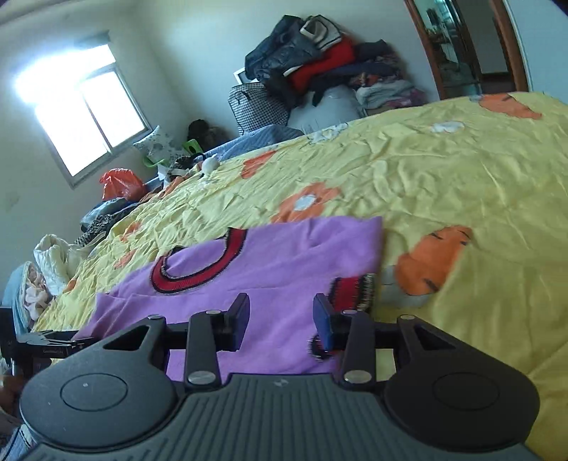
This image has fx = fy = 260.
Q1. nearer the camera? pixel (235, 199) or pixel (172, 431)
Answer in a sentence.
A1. Looking at pixel (235, 199) and pixel (172, 431), the camera sits closer to pixel (172, 431).

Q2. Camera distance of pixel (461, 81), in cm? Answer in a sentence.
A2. Pixel (461, 81) sits 243.3 centimetres from the camera.

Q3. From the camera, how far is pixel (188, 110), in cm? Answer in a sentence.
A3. The distance from the camera to pixel (188, 110) is 280.8 centimetres.

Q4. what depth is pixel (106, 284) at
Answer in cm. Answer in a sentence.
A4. Pixel (106, 284) appears at a camera distance of 46.6 centimetres.

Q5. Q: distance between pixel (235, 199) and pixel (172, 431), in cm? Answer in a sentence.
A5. Measured in 3D, the distance from pixel (235, 199) to pixel (172, 431) is 48.2 centimetres.

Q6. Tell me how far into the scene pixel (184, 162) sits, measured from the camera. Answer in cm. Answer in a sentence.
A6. Pixel (184, 162) is at a depth of 117.4 centimetres.

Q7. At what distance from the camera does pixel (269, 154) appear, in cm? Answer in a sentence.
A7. In camera coordinates, pixel (269, 154) has a depth of 65.2 centimetres.

